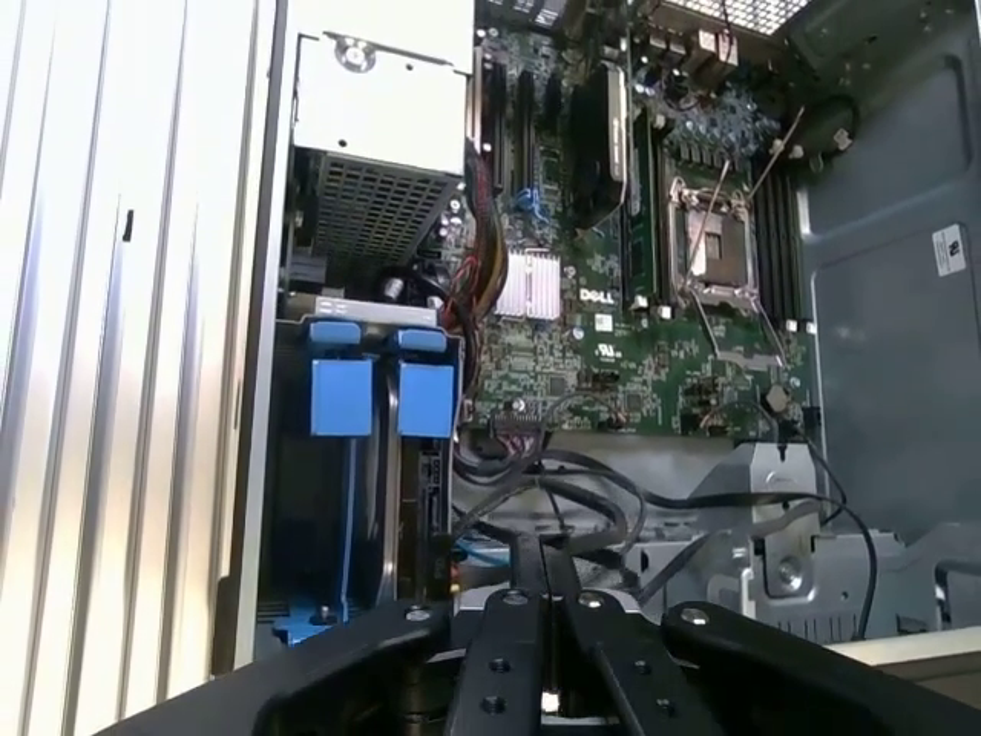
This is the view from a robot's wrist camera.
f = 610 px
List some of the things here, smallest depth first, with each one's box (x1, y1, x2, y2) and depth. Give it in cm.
- black cable: [636, 501, 820, 606], 29.6 cm
- black cable: [454, 391, 616, 488], 36.3 cm
- silver heat sink: [495, 251, 561, 322], 38.5 cm
- black cable: [540, 449, 647, 557], 39.0 cm
- black RAM slot: [481, 61, 510, 195], 39.8 cm
- black RAM slot: [510, 71, 535, 196], 41.0 cm
- green motherboard: [464, 35, 812, 437], 42.1 cm
- black RAM slot: [651, 141, 674, 305], 43.2 cm
- black RAM slot: [756, 172, 805, 325], 47.6 cm

